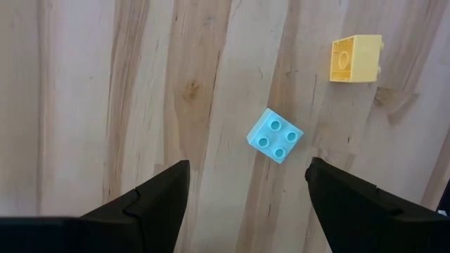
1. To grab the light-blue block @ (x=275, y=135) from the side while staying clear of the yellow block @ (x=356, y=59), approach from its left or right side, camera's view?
Left.
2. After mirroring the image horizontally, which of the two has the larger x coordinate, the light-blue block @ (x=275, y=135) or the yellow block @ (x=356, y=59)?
The light-blue block.
